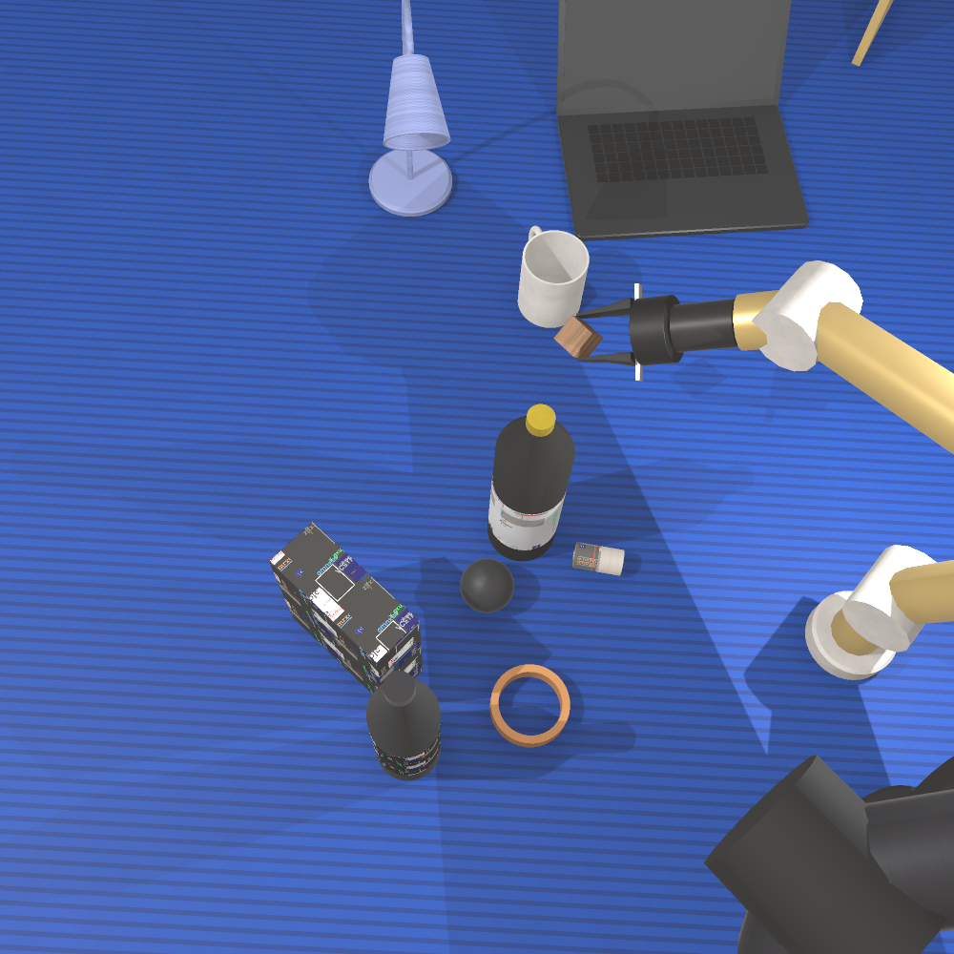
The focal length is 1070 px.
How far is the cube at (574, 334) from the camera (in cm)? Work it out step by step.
Physical size ≈ 4.4 cm
Edge pixels: (564, 325), (592, 350)
Size in pixels = √((592 - 564)² + (350 - 325)²) = 38 px
Depth = focal length × physical size / size in pixels = 1070 × 4.4 / 38 = 123.9 cm
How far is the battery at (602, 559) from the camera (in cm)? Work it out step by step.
Physical size ≈ 6.2 cm
Edge pixels: (573, 554), (622, 563)
Size in pixels = √((622 - 573)² + (563 - 554)²) = 50 px
Depth = focal length × physical size / size in pixels = 1070 × 6.2 / 50 = 132.7 cm
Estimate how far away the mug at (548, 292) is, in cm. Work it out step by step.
Physical size ≈ 13.3 cm
Edge pixels: (542, 326), (561, 231)
Size in pixels = √((561 - 542)² + (326 - 231)²) = 97 px
Depth = focal length × physical size / size in pixels = 1070 × 13.3 / 97 = 146.7 cm
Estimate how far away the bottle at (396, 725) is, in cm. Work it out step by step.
Physical size ≈ 7.3 cm
Edge pixels: (367, 725), (440, 725)
Size in pixels = 440 - 367 = 73 px
Depth = focal length × physical size / size in pixels = 1070 × 7.3 / 73 = 107.0 cm
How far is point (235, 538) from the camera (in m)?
1.376
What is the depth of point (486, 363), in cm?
149.6
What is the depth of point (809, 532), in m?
1.403
